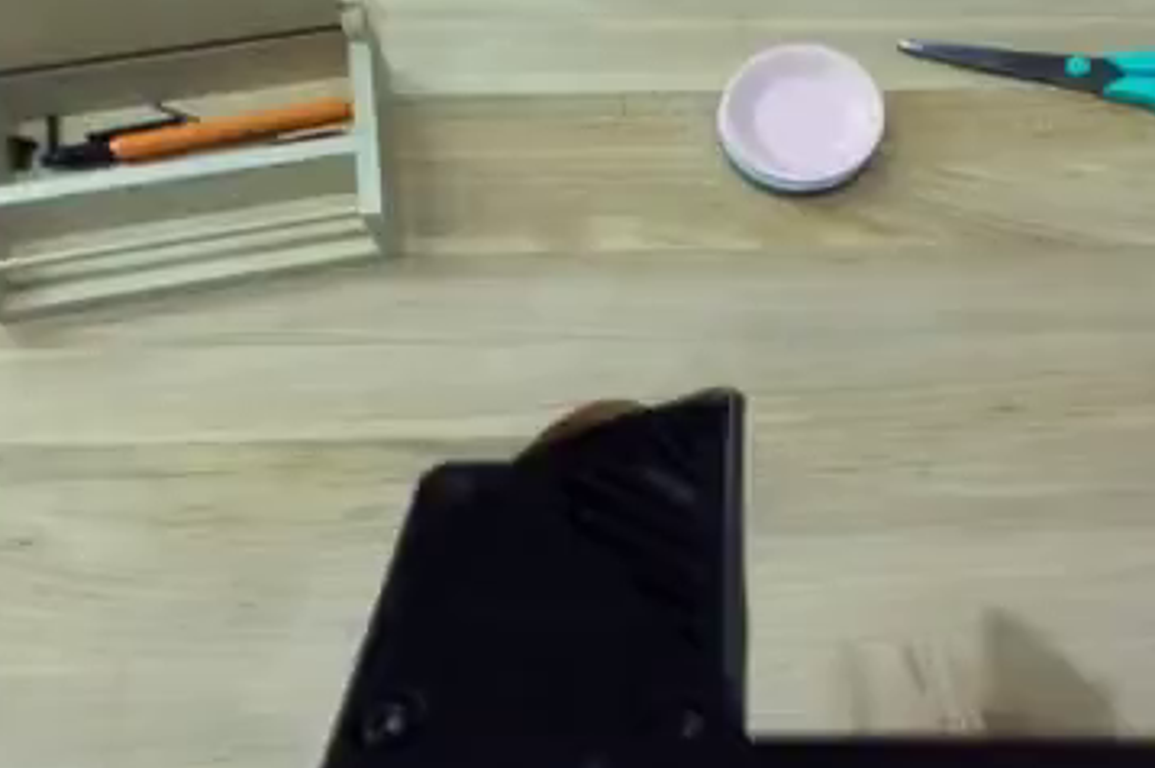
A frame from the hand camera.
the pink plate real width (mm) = 80
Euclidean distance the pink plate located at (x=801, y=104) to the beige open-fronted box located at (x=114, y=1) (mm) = 319
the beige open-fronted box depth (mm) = 526
